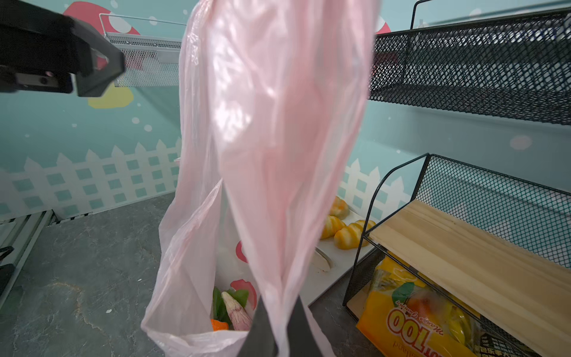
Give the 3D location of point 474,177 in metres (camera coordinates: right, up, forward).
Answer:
(0.356, -0.011, 0.366)

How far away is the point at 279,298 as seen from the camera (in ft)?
0.238

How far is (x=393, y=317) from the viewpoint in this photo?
0.272m

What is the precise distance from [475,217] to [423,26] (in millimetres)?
346

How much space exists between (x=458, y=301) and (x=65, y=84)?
46.4 centimetres

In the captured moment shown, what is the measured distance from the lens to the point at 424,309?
0.274 meters

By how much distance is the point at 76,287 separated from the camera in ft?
1.261

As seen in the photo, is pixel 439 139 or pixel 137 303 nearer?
pixel 137 303

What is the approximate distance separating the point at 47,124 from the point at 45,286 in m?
0.381

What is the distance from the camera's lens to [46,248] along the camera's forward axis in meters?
0.463

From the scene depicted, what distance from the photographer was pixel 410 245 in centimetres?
27.1

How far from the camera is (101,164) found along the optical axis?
61.1cm

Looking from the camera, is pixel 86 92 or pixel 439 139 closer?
pixel 86 92

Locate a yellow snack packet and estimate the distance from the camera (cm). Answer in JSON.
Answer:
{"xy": [410, 324], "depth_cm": 26.7}

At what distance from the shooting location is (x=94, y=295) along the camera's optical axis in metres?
0.372

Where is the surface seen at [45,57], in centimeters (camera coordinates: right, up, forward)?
(-22.0, 9.9, 18.6)

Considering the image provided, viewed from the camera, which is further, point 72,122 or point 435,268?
point 72,122

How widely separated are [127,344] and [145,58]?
1.933 ft
